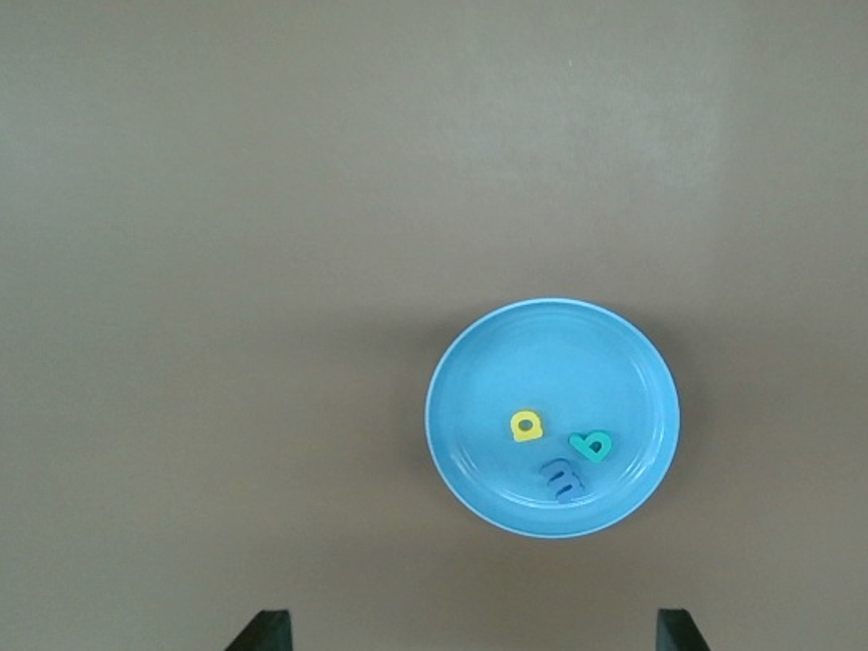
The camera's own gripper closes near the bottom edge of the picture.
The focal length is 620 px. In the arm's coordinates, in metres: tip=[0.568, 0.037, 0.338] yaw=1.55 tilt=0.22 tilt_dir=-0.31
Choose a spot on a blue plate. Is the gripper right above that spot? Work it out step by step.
Blue plate: pixel (543, 343)
Spot straight below the gripper: (529, 342)
Error right in the image ≈ 0.012 m
Error up in the image ≈ -0.002 m
Image right, in the arm's axes = (cos(yaw), sin(yaw)) = (cos(1.55), sin(1.55)) = (0.021, 1.000)
Image up, in the arm's axes = (-sin(yaw), cos(yaw)) = (-1.000, 0.021)
Move = error right · image right + error up · image up = 0.012 · (0.021, 1.000) + (-0.002) · (-1.000, 0.021) = (0.002, 0.012) m
Target = tip + move = (0.568, 0.037) + (0.002, 0.012) = (0.570, 0.049) m
Distance to move = √(0.002² + 0.012²) = 0.012 m
Lined up (within 0.02 m)? 0.012 < 0.02, so yes
